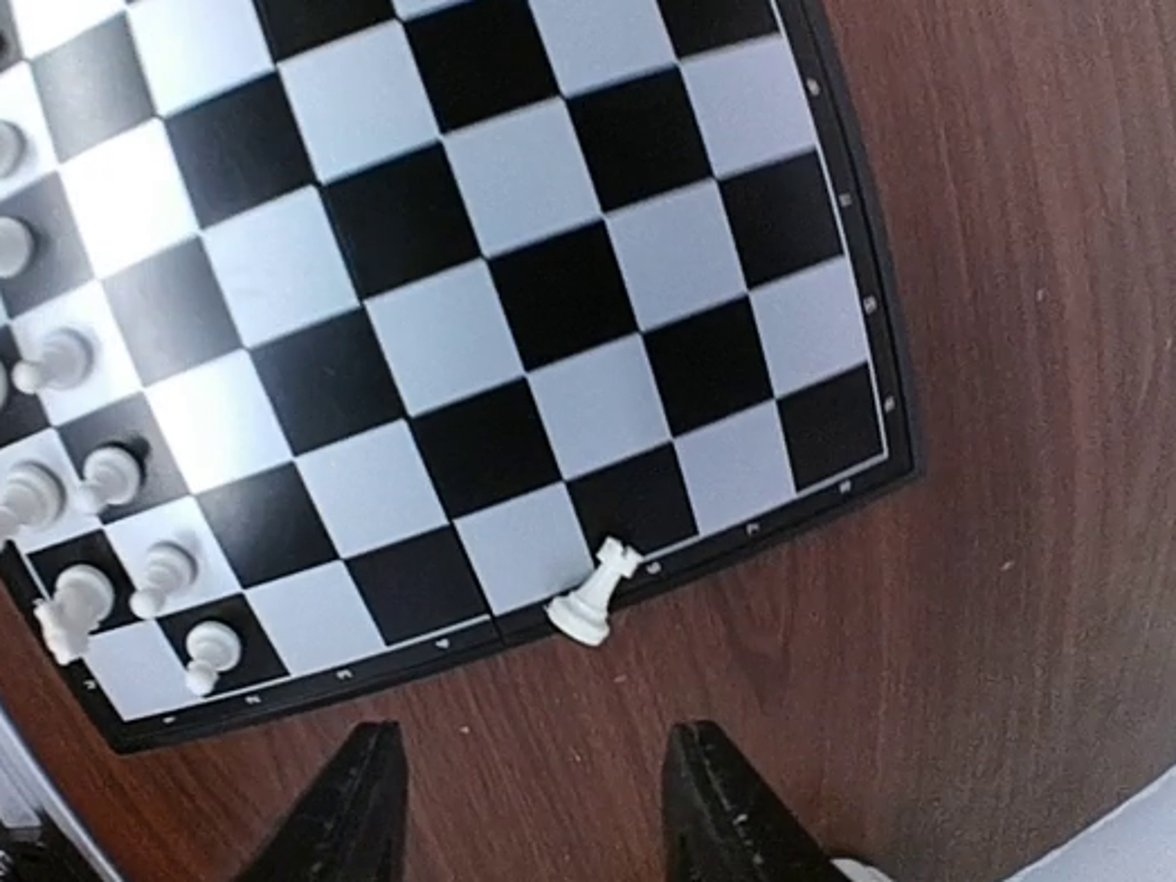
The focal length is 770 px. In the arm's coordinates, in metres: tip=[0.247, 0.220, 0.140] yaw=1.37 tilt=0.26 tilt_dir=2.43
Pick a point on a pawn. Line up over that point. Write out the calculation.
Pawn: pixel (212, 646)
Where the gripper would land: (479, 484)
Error right in the image: about -0.080 m
Error up in the image: about -0.045 m
Image right, in the arm's axes = (cos(yaw), sin(yaw)) = (cos(1.37), sin(1.37)) = (0.199, 0.980)
Image up, in the arm's axes = (-sin(yaw), cos(yaw)) = (-0.980, 0.199)
Move = error right * image right + error up * image up = -0.080 * (0.199, 0.980) + (-0.045) * (-0.980, 0.199) = (0.028, -0.087) m
Target = tip + move = (0.247, 0.220) + (0.028, -0.087) = (0.275, 0.133) m
Length of the move = sqrt(0.028^2 + (-0.087)^2) = 0.091 m
Lined up before moving (within 0.02 m)? 0.091 >= 0.02, so no
